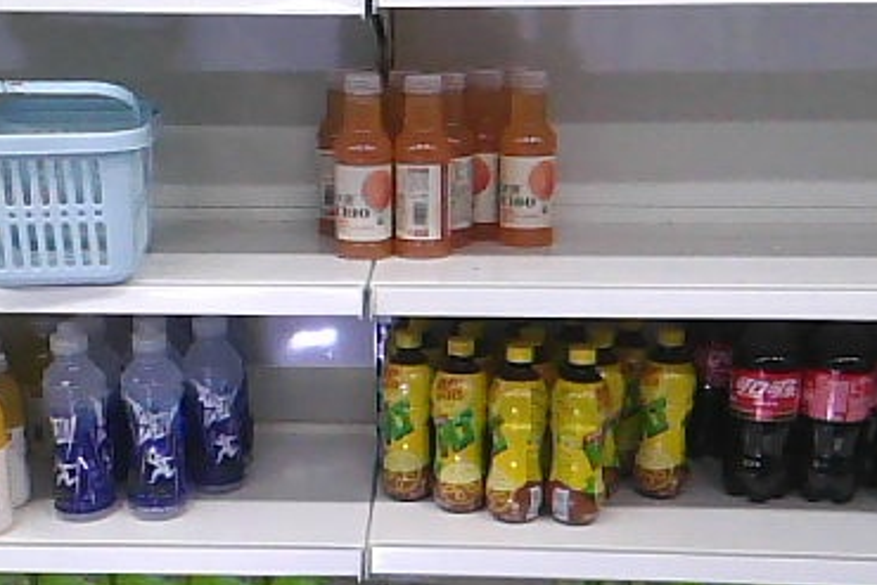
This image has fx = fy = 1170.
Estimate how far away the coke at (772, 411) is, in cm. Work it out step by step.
Real size ≈ 7.6 cm
Opposite edges: (729, 408), (798, 414)
Size in the image = √((798 − 729)² + (414 − 408)²) = 69 px
Distance from the camera = focal length × real size ÷ size in the image = 1170 × 7.6 ÷ 69 = 128.9 cm
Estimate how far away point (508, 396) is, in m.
1.288
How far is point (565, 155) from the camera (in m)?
1.480
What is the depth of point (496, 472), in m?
1.321
